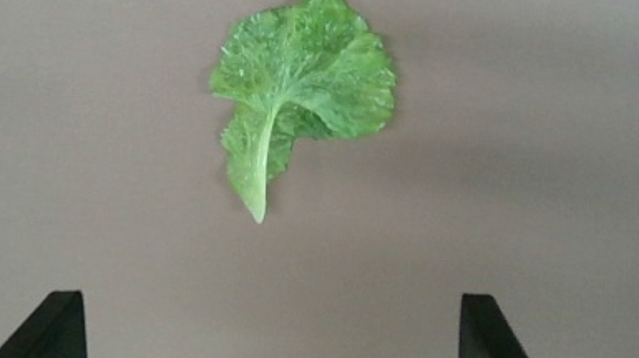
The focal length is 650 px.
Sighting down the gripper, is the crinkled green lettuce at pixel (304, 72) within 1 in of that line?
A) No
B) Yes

A

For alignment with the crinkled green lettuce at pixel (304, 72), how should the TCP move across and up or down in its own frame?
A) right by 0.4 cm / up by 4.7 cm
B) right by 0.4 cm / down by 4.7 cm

A

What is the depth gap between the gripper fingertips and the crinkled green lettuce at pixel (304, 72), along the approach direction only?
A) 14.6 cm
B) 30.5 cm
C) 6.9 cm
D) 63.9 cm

B

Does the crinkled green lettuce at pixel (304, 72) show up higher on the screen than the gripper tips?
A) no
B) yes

B

